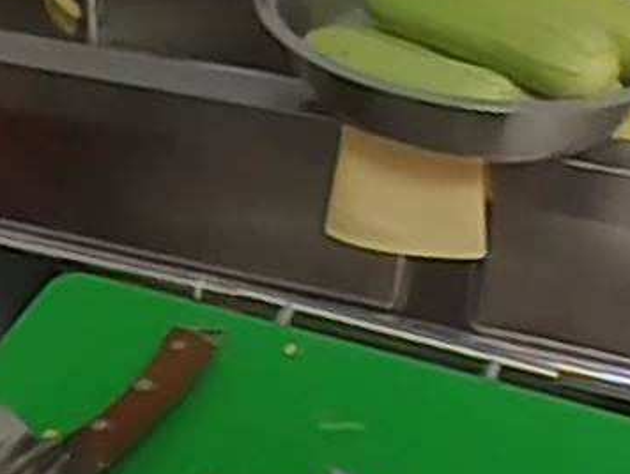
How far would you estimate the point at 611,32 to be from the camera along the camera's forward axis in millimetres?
981

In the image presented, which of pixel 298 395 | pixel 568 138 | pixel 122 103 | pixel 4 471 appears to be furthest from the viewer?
pixel 122 103

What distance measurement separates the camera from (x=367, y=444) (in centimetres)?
67.4

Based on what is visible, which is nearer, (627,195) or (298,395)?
(298,395)

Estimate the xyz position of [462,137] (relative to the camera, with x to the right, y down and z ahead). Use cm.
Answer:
(10.9, -7.5, 93.4)

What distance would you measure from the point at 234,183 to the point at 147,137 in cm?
10.6

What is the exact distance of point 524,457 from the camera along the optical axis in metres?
0.68

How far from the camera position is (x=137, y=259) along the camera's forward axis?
1277 millimetres

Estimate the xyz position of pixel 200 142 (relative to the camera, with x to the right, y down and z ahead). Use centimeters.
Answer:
(-10.6, -8.8, 113.3)

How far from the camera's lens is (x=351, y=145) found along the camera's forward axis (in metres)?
1.00

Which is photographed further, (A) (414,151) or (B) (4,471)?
(A) (414,151)

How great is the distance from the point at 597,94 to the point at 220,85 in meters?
0.31

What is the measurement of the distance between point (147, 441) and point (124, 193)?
0.61m

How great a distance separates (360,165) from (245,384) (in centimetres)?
36.0

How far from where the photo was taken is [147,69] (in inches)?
42.04

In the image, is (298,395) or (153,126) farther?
(153,126)

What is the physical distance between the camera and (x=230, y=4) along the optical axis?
1594 mm

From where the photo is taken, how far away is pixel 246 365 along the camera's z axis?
70.4cm

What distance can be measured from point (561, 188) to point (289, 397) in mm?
389

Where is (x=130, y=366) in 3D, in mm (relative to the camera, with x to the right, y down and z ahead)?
(-113, 80, 745)

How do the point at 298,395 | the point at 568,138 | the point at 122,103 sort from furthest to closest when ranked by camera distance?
1. the point at 122,103
2. the point at 568,138
3. the point at 298,395

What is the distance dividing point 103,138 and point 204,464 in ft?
1.85

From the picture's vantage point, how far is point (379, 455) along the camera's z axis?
66.8 cm
